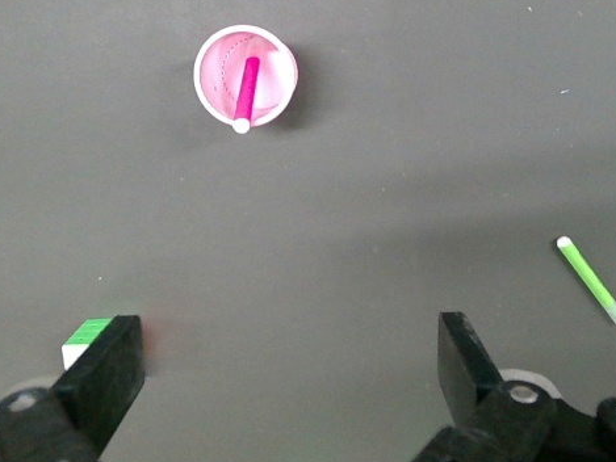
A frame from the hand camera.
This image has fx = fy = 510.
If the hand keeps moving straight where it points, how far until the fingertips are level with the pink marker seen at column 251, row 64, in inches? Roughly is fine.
The pink marker seen at column 251, row 64: 14 inches.
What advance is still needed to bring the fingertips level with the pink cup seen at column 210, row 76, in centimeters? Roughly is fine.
Approximately 34 centimeters.
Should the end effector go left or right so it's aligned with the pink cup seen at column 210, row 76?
Left, judging by the image.
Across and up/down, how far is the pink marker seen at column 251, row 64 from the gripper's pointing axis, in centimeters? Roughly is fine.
It's 6 centimeters left and 12 centimeters up in the gripper's frame.
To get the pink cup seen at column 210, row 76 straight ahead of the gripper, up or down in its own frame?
In the gripper's frame, the vertical direction toward the pink cup seen at column 210, row 76 is up.
